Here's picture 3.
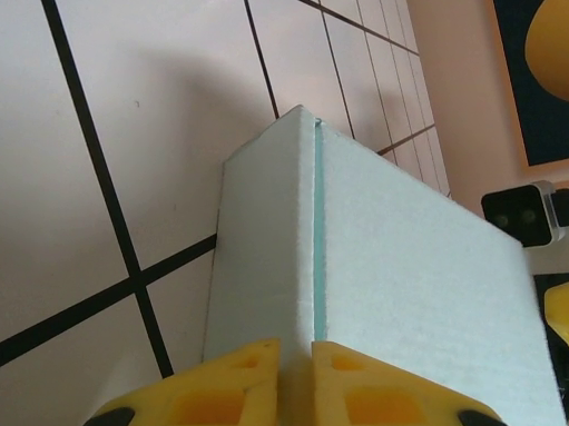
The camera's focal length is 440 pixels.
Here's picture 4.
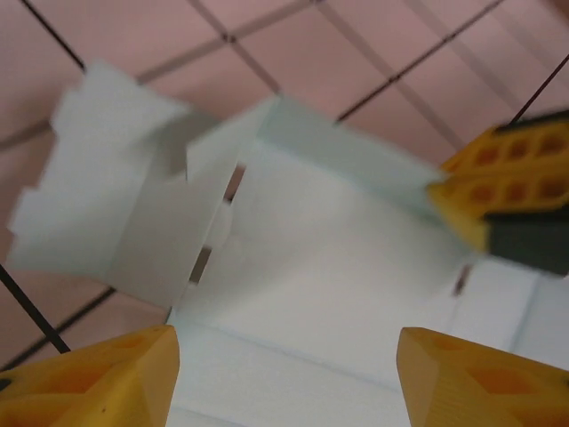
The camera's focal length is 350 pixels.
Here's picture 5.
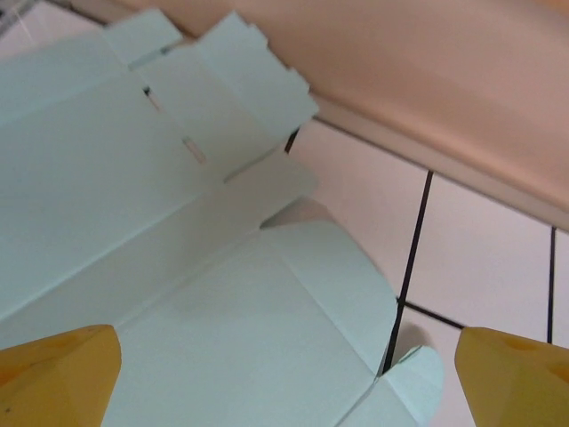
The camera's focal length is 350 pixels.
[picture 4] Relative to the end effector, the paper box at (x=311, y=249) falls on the right.
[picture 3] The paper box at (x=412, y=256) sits 15 centimetres from the camera.
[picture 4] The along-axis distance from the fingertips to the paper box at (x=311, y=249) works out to 10 centimetres.
